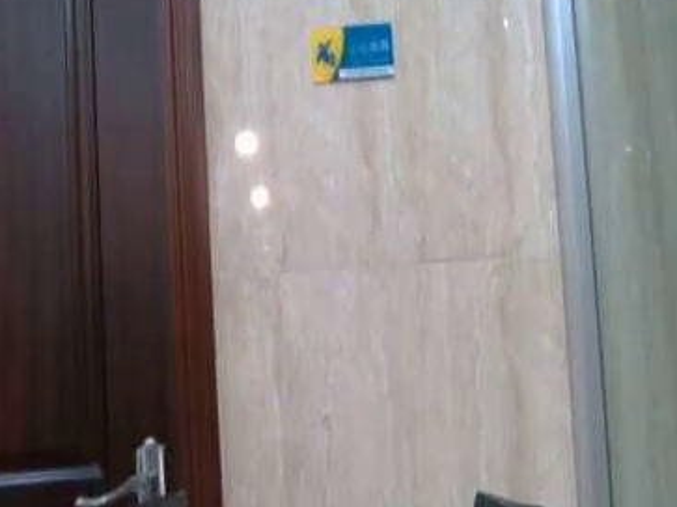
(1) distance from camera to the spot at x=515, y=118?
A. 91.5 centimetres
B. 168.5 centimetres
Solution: A. 91.5 centimetres
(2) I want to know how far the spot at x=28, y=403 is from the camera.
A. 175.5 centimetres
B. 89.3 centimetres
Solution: B. 89.3 centimetres
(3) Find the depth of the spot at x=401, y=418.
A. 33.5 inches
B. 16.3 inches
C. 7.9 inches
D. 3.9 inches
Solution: A. 33.5 inches
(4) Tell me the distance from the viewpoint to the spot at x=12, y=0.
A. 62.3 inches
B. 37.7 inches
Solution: B. 37.7 inches
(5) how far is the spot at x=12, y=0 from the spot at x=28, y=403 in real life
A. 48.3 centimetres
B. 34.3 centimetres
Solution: A. 48.3 centimetres
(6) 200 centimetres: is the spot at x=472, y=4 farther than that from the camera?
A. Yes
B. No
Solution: B. No
